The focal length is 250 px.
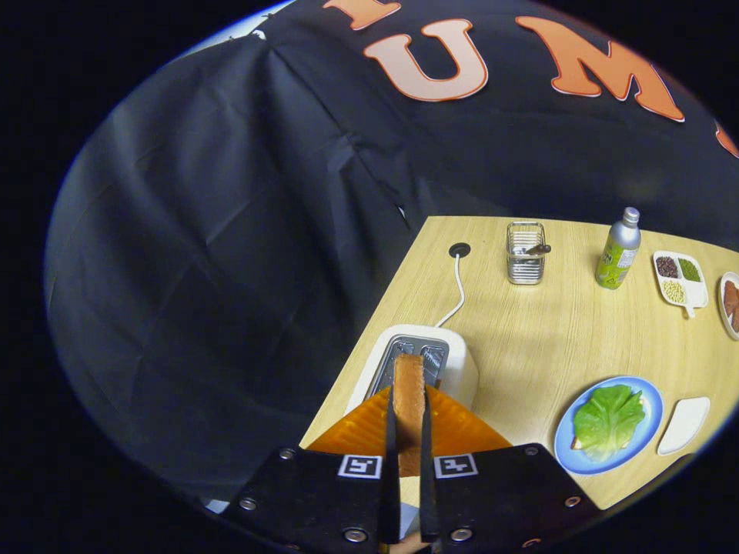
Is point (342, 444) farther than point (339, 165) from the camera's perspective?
No

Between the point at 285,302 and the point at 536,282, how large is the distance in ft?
2.38

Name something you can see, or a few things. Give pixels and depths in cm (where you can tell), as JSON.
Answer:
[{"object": "divided white dish", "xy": [680, 281]}, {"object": "white toaster", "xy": [458, 362], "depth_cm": 25.2}, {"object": "small white tray", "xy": [683, 425]}, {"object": "white cord", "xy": [458, 277]}, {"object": "pale wooden table", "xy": [526, 338], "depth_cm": 37.7}, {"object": "blue plate", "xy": [629, 442]}]

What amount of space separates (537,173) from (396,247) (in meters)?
0.66

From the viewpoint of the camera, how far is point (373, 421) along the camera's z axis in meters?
0.10

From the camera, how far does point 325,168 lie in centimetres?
80.6

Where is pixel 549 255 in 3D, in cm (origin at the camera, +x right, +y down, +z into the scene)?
(40.0, -6.2, 46.3)

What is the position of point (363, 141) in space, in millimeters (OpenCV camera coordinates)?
(-41, -554, 780)

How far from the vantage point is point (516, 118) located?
42.1 centimetres

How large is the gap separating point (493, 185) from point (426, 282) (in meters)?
0.43

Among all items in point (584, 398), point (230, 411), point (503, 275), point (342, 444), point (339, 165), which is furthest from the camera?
point (339, 165)

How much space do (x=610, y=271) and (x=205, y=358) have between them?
1.03 metres

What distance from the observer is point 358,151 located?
2.663 feet

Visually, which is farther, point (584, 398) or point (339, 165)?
point (339, 165)

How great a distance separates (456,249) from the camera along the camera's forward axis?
2.012 feet

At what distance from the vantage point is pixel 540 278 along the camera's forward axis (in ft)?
1.38

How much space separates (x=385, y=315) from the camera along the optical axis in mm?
578

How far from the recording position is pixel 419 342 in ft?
0.98
